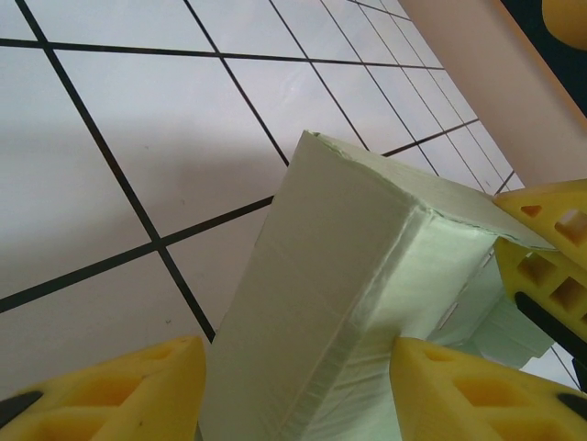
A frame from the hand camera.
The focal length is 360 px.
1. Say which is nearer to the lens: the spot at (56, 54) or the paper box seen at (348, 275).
paper box seen at (348, 275)
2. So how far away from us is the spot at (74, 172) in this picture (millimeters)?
138
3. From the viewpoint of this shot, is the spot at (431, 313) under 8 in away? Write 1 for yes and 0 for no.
1
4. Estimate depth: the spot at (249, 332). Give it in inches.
4.1
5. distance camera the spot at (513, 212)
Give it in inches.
5.4
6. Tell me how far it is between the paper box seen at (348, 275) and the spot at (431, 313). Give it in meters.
0.033
